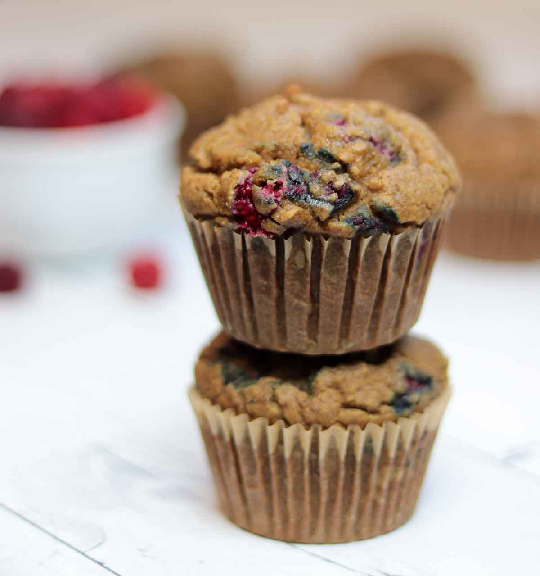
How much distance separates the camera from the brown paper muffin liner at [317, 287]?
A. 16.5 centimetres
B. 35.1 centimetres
B

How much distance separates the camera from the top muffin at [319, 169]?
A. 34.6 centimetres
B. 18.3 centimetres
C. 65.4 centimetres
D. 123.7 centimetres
A

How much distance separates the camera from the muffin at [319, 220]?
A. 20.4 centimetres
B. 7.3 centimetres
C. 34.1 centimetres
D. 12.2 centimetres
C

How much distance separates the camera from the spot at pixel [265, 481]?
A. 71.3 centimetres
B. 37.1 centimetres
B

